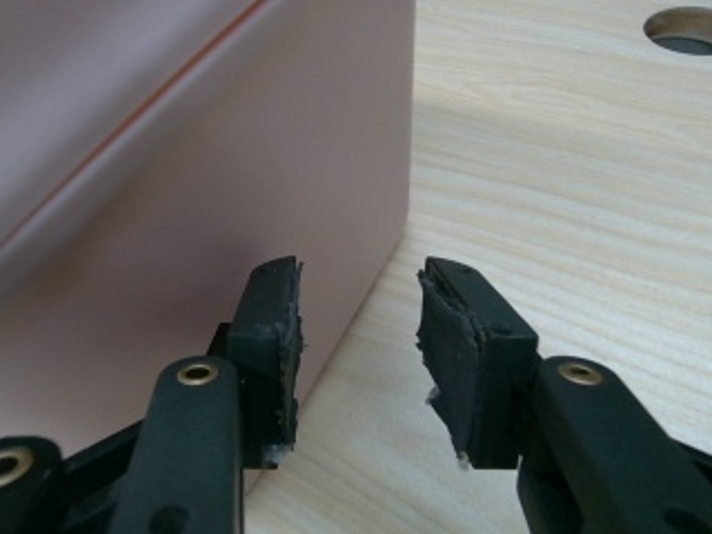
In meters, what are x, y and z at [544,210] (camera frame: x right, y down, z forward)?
(0.079, -0.024, 0.210)

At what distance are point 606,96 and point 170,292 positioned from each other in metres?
0.25

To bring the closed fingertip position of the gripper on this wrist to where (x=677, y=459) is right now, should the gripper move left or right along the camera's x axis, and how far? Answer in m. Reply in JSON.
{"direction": "right", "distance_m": 0.036}

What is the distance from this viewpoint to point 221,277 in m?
0.09

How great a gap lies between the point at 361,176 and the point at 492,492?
0.341 feet

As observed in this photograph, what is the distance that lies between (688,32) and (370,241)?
0.828 ft

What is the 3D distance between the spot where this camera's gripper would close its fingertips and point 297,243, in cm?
2.0

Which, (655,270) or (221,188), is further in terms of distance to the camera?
(655,270)

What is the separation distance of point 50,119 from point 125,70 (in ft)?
0.05

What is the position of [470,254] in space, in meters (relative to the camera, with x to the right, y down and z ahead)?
(0.046, -0.005, 0.200)

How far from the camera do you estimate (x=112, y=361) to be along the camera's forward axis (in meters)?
0.07

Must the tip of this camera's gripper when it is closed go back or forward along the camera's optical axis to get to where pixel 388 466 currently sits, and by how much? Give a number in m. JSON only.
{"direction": "forward", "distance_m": 0.042}

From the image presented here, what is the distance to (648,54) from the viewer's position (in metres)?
0.27

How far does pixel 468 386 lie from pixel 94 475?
5.7cm

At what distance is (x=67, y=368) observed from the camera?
0.223 ft

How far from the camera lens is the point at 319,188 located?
0.12m

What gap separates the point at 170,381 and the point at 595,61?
11.17 inches

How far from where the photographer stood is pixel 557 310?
182mm

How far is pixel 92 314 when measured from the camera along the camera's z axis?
2.68 inches

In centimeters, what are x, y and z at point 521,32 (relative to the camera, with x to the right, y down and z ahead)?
(9.7, -13.8, 29.1)

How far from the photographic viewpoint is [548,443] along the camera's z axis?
0.07 meters

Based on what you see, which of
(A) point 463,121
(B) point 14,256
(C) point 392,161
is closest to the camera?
(B) point 14,256

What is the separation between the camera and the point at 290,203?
10.6 centimetres

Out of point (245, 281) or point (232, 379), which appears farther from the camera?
point (245, 281)

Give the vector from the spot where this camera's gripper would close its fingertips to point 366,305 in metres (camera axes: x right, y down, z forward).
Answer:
(0.003, 0.009, 0.077)

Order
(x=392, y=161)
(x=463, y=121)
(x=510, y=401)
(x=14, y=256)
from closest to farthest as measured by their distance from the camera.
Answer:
1. (x=14, y=256)
2. (x=510, y=401)
3. (x=392, y=161)
4. (x=463, y=121)

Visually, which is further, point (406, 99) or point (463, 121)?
point (463, 121)
